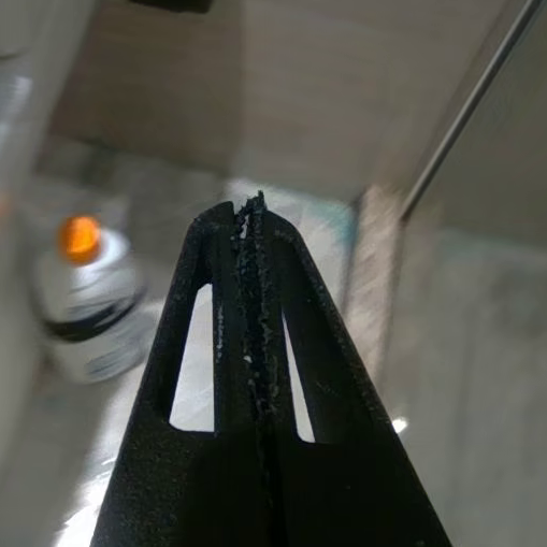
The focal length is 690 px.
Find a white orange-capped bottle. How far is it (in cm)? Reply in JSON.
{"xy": [90, 290], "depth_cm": 54.0}
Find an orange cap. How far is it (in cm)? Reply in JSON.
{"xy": [81, 226], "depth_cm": 51.3}
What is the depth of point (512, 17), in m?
0.51
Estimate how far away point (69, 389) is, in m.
0.73
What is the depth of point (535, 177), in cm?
67.5
